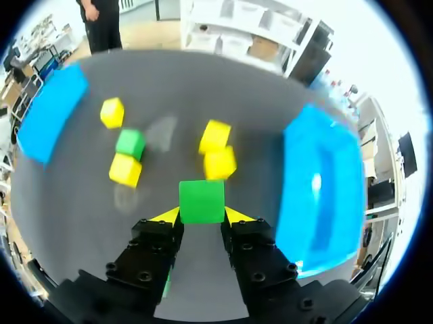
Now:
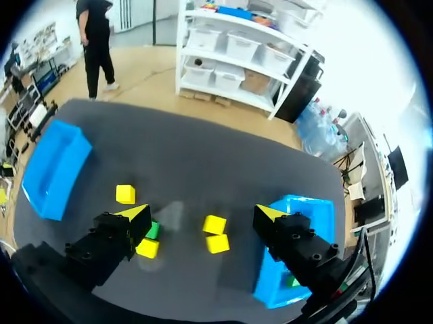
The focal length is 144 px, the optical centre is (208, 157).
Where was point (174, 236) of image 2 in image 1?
[163, 155]
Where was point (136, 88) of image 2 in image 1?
hidden
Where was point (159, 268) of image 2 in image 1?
[139, 203]
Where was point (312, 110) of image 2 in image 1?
[322, 81]
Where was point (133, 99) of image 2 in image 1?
hidden
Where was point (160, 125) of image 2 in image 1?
[160, 57]
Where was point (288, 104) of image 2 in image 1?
[298, 72]
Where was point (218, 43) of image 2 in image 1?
[224, 8]
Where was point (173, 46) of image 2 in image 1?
[177, 19]
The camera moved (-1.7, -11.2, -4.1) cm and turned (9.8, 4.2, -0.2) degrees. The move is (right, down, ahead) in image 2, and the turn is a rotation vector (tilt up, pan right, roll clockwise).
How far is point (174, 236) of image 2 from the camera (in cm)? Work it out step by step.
Same point in image 1: (163, 155)
Lens distortion: too large to triangulate
Depth ≈ 22.6 cm
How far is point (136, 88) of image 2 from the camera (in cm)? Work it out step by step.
Same point in image 1: hidden, so can't triangulate
Depth ≈ 143.8 cm
